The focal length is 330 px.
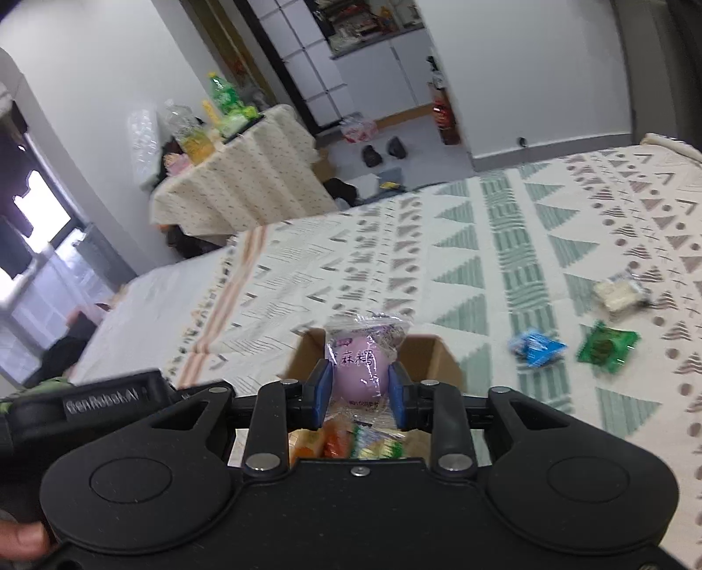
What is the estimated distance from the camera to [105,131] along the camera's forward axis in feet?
4.04

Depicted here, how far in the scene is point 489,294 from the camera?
0.41 meters

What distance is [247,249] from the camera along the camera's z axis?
822 mm

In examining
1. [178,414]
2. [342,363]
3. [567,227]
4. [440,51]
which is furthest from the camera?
[440,51]

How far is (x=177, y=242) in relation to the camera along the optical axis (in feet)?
4.76

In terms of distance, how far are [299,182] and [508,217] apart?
28.19 inches

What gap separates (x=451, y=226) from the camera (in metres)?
0.55

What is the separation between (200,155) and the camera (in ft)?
2.74

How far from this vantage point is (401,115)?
8.252ft

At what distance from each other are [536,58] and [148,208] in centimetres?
213.2

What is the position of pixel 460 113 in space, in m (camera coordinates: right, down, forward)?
(0.492, -0.856, 1.398)

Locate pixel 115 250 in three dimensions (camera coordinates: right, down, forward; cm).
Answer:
(-158.2, -23.8, 166.9)

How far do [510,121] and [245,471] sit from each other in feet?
5.58

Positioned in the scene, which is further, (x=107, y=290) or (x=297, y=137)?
(x=107, y=290)

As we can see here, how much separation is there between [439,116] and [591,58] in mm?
1001

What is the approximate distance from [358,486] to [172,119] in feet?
3.40

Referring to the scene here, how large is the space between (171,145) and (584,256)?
1.81m

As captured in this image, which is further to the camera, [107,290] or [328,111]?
[328,111]

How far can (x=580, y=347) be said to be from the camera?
0.966 ft

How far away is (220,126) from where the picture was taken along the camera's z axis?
88.0cm

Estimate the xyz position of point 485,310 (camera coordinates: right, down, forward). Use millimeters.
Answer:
(160, 29, 394)

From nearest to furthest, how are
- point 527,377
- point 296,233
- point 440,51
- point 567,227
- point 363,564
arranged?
point 363,564
point 527,377
point 567,227
point 296,233
point 440,51

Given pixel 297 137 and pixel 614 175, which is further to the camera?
pixel 297 137
